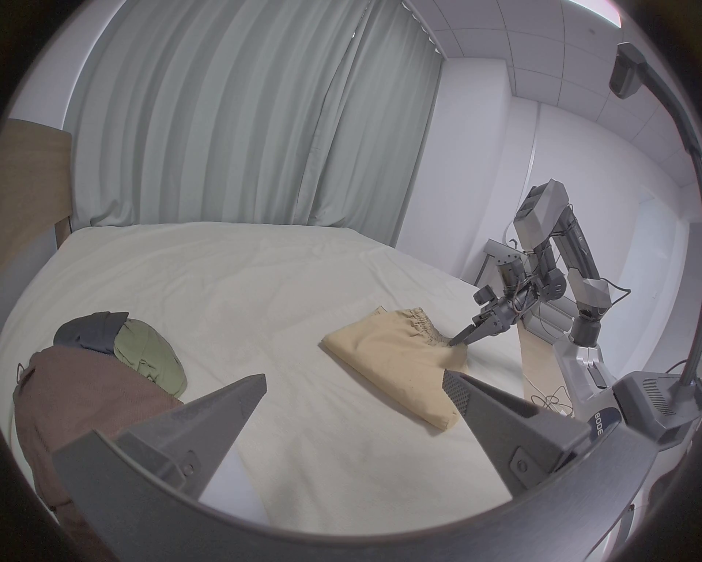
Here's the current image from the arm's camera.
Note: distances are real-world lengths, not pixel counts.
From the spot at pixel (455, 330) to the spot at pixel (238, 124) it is 137.1 cm.
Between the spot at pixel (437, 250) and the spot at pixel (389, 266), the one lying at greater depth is the spot at pixel (437, 250).
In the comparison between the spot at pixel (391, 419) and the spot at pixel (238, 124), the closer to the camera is the spot at pixel (391, 419).
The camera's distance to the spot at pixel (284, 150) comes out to 101.7 cm.
